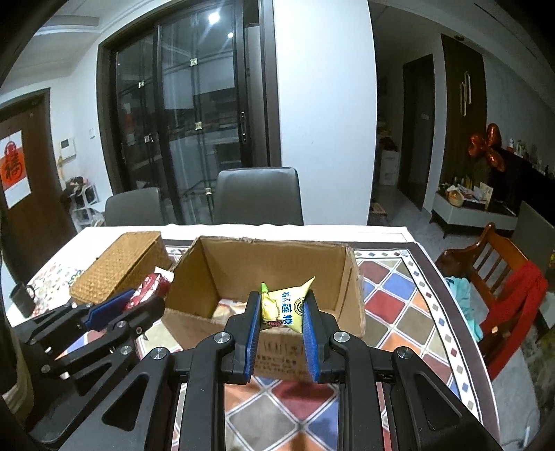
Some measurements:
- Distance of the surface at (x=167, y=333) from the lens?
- Roughly 33.4cm
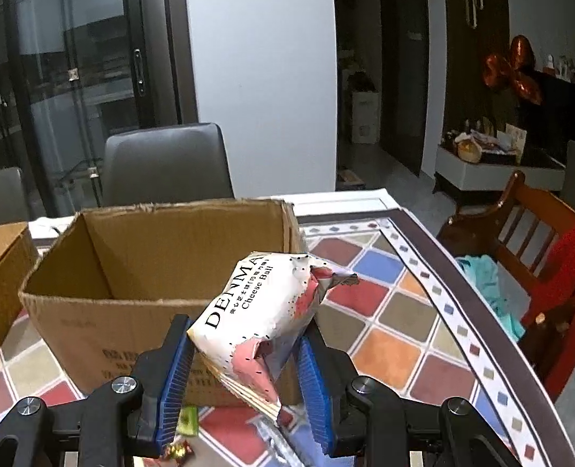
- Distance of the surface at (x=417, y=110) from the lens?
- Roughly 264.7cm
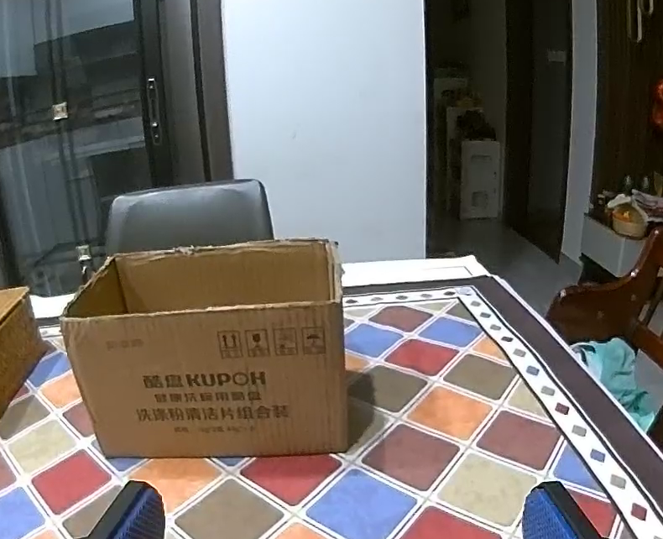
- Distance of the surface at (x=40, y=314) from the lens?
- Roughly 78.5cm
